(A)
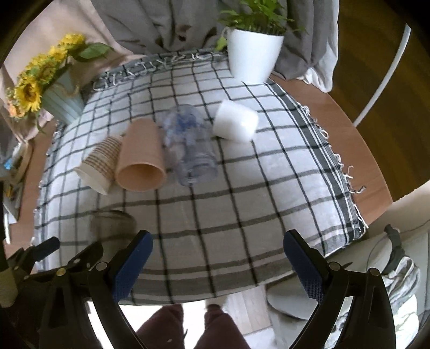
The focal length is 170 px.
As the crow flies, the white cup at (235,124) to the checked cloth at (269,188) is 0.113 metres.
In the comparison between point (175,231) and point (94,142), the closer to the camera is point (175,231).
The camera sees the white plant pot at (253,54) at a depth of 0.288 metres.
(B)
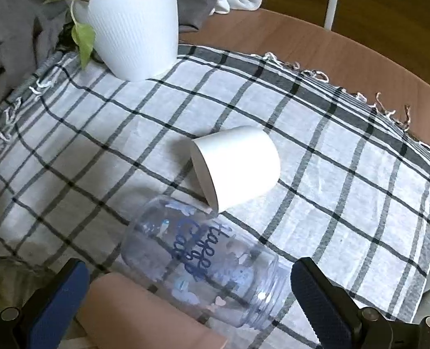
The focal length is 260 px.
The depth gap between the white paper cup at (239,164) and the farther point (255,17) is 0.226 metres.
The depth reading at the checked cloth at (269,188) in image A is 0.253 metres.
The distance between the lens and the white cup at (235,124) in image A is 0.242 metres.
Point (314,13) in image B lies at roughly 0.395 metres from the camera.
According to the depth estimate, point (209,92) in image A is 0.353 metres from the camera.
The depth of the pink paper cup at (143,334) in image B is 0.140 metres.
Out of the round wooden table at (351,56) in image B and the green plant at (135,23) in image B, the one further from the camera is the round wooden table.
